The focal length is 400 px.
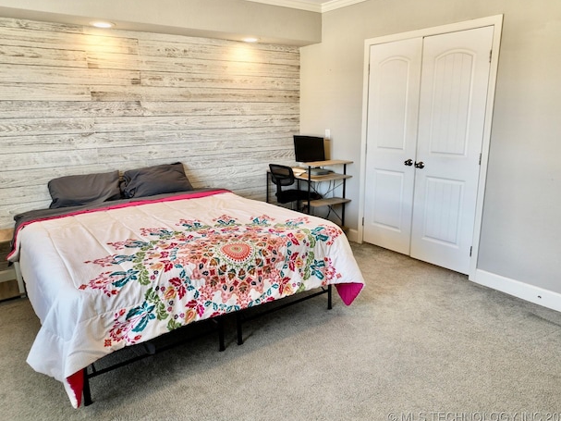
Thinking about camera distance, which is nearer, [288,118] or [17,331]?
[17,331]

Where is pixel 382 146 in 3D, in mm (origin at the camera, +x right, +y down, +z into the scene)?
(1025, -644, 4070)

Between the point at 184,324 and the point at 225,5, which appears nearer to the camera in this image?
the point at 184,324

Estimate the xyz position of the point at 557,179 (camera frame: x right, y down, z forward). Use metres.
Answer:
(1.93, -0.21, 2.80)

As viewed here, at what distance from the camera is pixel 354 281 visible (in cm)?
274

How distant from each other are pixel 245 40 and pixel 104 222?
8.34 feet

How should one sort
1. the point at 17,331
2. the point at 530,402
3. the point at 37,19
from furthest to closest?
the point at 37,19 > the point at 17,331 > the point at 530,402

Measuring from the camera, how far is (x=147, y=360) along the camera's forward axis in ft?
7.88

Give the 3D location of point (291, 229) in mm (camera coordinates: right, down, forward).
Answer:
(73, 128, 2667)

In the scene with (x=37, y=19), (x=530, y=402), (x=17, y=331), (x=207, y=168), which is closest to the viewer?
(x=530, y=402)

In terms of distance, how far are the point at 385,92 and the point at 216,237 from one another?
93.8 inches

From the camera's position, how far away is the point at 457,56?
3284mm

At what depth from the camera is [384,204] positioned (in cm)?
419

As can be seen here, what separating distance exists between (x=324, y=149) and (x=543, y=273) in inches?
98.8

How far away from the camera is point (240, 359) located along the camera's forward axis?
2.40m

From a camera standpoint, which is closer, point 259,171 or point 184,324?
point 184,324

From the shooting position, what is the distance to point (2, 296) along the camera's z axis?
10.6 ft

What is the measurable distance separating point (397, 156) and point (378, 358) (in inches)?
85.0

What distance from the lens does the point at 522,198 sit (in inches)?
119

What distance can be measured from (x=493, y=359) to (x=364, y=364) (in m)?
0.76

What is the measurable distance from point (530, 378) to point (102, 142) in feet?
12.1

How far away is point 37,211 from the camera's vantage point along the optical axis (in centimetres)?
327

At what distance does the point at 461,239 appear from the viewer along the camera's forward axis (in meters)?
3.50
